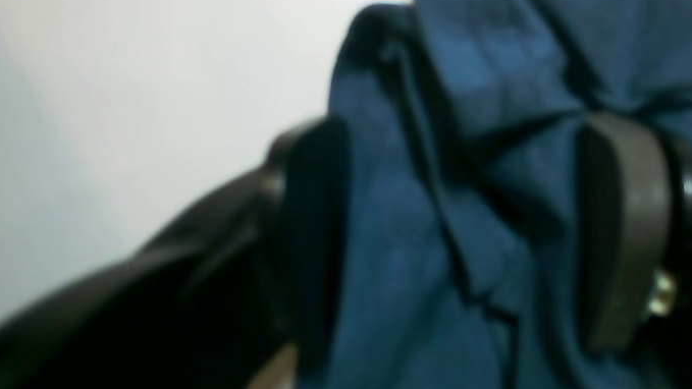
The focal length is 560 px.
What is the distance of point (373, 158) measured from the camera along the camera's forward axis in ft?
0.369

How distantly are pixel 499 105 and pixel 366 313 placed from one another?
0.047 metres

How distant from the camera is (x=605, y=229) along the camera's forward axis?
80mm

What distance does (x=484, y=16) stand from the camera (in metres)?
0.101

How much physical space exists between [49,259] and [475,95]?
0.104 meters

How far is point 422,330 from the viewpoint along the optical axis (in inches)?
4.33

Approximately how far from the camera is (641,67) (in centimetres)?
9.6

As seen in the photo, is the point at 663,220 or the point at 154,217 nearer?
the point at 663,220

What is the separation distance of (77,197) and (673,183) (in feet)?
0.407

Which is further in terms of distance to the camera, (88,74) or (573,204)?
(88,74)

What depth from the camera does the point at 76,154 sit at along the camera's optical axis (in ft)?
0.451

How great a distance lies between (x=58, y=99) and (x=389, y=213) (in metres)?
0.079

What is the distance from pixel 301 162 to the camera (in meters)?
0.088

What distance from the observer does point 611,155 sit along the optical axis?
0.078m

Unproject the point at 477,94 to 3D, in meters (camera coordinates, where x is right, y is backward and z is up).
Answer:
(0.024, -0.098, 0.018)

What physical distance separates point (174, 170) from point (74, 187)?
0.023 m

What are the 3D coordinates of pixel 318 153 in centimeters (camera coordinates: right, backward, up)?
(-0.4, -9.5, 0.7)

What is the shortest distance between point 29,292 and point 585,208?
125 mm

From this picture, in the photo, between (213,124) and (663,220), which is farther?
(213,124)

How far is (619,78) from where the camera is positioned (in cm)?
9.6

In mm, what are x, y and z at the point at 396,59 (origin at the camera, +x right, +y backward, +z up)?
(11, -111, 27)
